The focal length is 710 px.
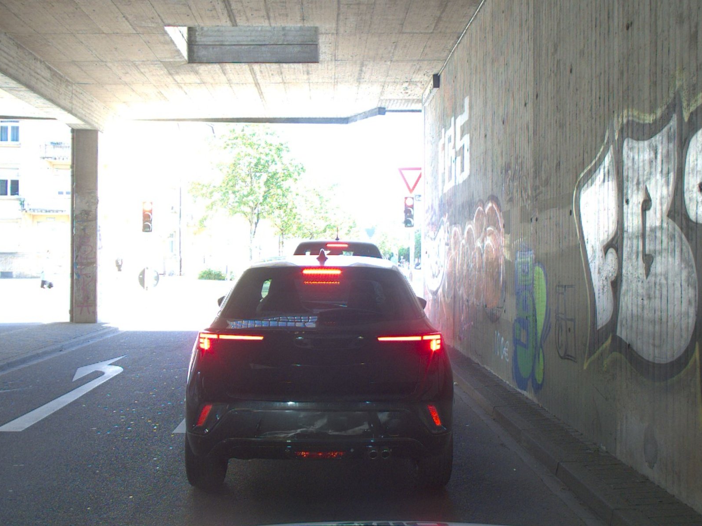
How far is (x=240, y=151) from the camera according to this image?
52.7 metres

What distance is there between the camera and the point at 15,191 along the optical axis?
50777mm

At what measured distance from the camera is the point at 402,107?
16.6 m

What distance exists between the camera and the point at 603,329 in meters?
5.65

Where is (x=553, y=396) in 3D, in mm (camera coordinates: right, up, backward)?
(1969, -1238, -6884)

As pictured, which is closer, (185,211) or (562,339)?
(562,339)

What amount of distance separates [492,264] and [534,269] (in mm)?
1890

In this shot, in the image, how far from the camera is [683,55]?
4.43 meters

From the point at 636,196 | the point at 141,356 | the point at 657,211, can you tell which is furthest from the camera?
the point at 141,356

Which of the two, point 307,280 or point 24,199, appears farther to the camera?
point 24,199

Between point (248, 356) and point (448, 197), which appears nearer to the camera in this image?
point (248, 356)

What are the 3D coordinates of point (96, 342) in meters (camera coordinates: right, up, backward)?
(-4.55, -1.37, -12.71)

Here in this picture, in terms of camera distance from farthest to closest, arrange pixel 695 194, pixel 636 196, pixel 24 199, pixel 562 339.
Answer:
pixel 24 199 → pixel 562 339 → pixel 636 196 → pixel 695 194

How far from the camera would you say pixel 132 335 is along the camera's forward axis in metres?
14.3

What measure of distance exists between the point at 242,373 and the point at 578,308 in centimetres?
325

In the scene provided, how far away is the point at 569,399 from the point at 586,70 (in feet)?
9.16

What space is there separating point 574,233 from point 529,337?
1.78m

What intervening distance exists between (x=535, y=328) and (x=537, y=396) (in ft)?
2.24

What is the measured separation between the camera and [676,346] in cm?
448

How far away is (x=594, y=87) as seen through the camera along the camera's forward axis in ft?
19.3

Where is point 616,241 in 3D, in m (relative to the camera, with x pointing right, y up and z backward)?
(2.08, 0.16, -5.52)

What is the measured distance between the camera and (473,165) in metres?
10.7

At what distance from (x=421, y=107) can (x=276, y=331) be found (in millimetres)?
12981
